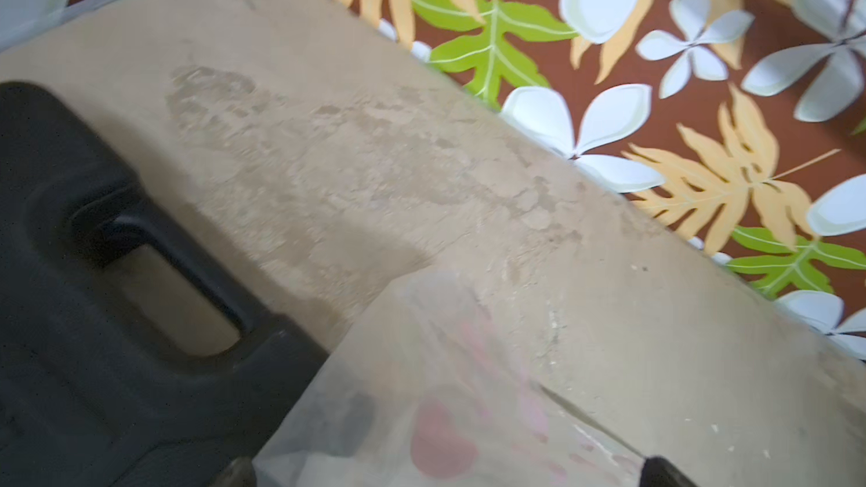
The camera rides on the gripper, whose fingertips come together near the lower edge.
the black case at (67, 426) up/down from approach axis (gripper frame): Down by 0.02 m.
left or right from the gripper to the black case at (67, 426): Left.
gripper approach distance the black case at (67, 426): 0.03 m.
